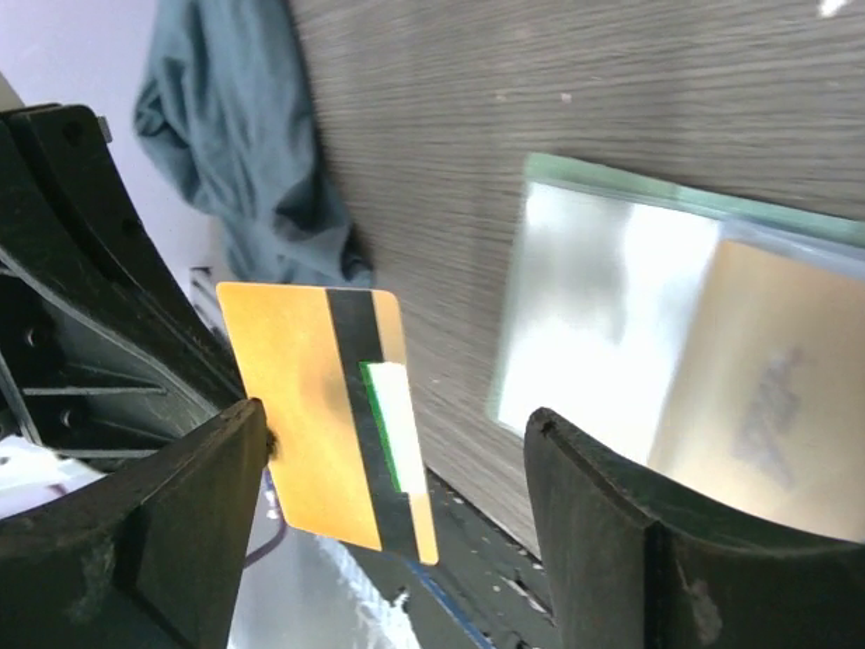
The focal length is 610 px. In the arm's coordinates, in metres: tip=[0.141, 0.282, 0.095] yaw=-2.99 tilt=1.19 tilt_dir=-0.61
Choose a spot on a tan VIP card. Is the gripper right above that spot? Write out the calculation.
Tan VIP card: at (822, 358)
Going straight down, the gripper lands at: (398, 416)
Gap right in the picture ≈ 0.053 m
Gap up in the picture ≈ 0.016 m
Picture right, in the arm's axes = (cos(yaw), sin(yaw)) = (cos(-2.99), sin(-2.99)) = (-0.989, -0.151)
Picture up, in the arm's axes = (-sin(yaw), cos(yaw)) = (0.151, -0.989)
Move = gap right · picture right + gap up · picture up = 0.053 · (-0.989, -0.151) + 0.016 · (0.151, -0.989) = (-0.050, -0.024) m
Goal = tip + move = (0.141, 0.282) + (-0.050, -0.024) = (0.091, 0.258) m
Length of the move = √((-0.050)² + (-0.024)²) = 0.055 m
Lined up (within 0.02 m)? 0.055 ≥ 0.02, so no
